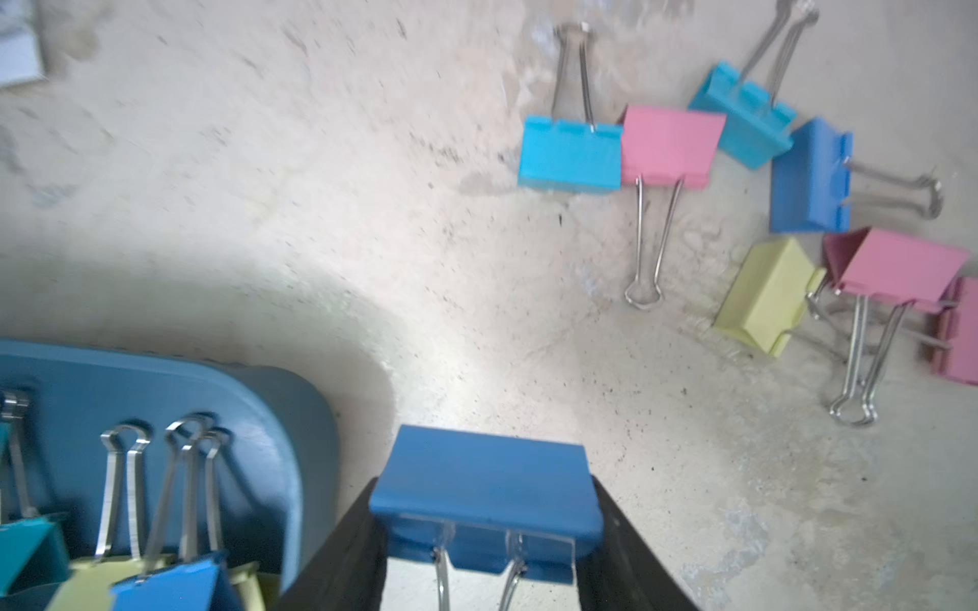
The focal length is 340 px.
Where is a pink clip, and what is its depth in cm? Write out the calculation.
Pixel: (670, 141)
Edges: (621, 144), (715, 153)
Size in the image = sqrt((715 - 621)^2 + (153 - 144)^2) = 94 px
True size ≈ 5.0 cm
Distance from the camera = focal length * true size / size in the image = 340 * 5.0 / 94 = 18.1 cm
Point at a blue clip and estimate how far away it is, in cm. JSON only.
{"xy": [810, 172], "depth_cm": 17.6}
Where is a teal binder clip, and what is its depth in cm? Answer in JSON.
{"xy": [572, 154], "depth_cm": 17.7}
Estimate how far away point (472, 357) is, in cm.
19.5
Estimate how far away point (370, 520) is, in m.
0.077
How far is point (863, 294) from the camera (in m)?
0.182
